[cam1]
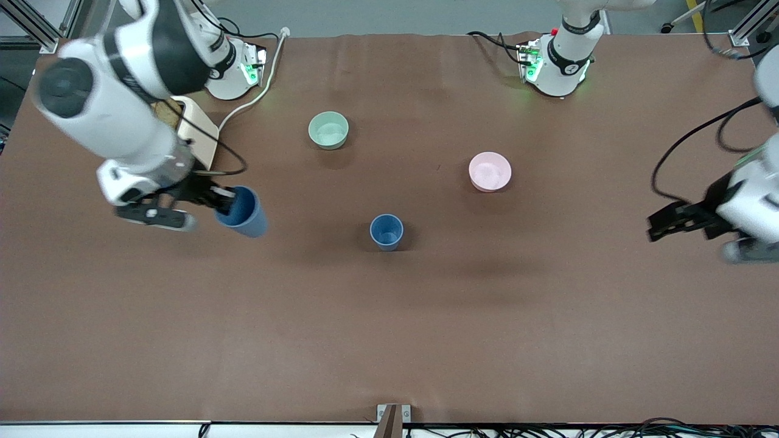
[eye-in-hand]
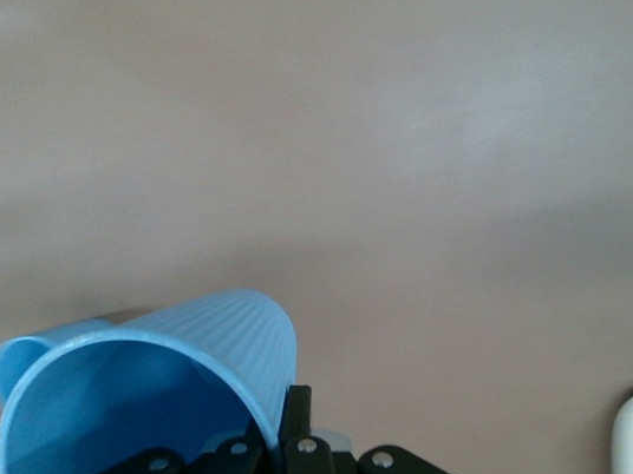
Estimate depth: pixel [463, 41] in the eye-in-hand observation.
about 17 in
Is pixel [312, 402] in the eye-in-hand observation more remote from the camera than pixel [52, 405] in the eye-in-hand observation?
yep
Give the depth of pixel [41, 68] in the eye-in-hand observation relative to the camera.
about 19 in
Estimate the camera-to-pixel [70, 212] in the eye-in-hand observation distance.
about 20 in
